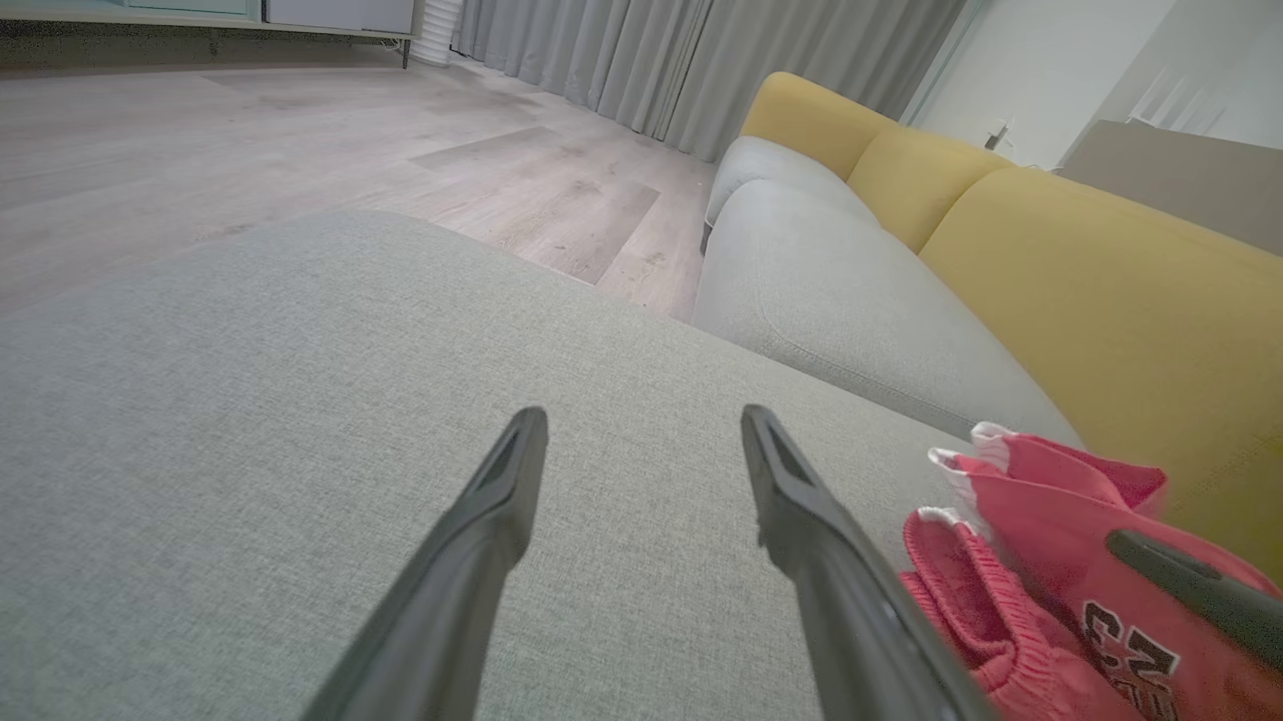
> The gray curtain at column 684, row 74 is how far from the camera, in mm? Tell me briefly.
It's 3248 millimetres away.
